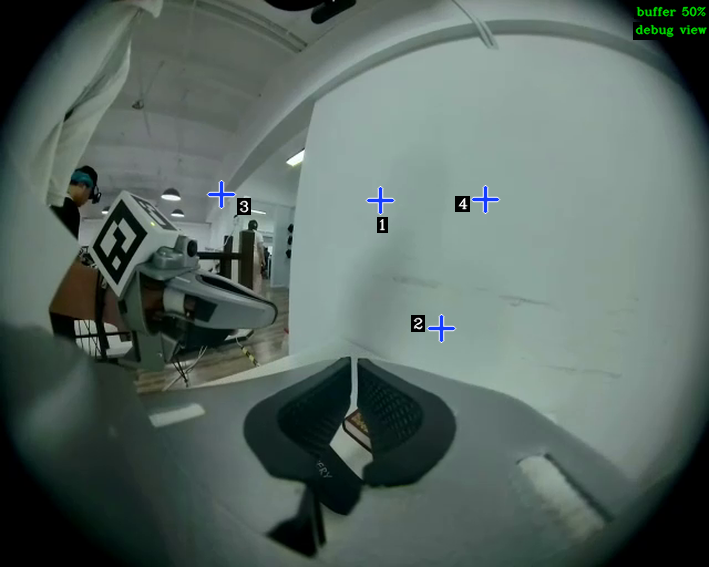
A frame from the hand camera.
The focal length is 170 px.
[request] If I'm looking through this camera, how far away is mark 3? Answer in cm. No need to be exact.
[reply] 255
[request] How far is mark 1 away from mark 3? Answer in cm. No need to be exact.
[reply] 369
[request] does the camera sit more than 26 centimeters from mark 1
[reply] yes
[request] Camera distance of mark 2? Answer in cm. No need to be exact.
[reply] 43
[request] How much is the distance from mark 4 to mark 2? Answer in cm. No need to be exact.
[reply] 36
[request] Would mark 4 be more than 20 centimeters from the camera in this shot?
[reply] yes
